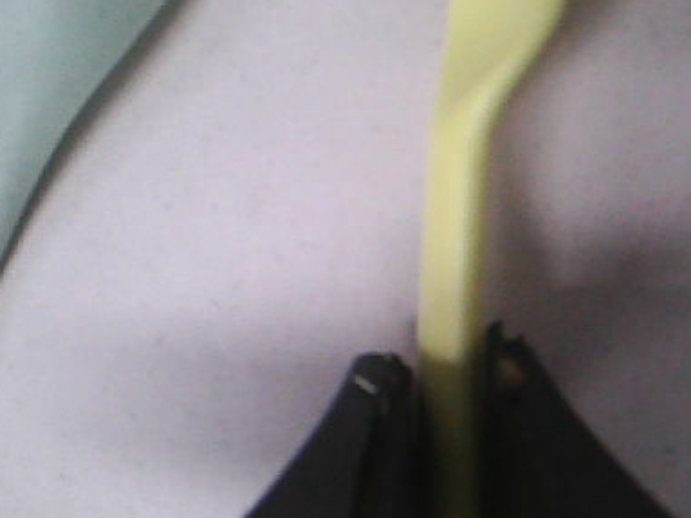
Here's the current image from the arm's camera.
quick q: pixel <264, 266> under 4 inches from the cam? Reply YES or NO.
NO
quick q: pixel <314, 114> under 3 inches from the cam? Reply YES or NO.
NO
quick q: pixel <637, 107> under 11 inches from the cam? Reply YES or NO.
YES
